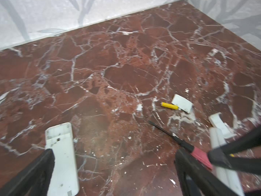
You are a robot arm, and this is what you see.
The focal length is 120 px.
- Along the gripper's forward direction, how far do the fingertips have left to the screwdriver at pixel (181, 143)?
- 0.130m
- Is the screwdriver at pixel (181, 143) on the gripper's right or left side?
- right
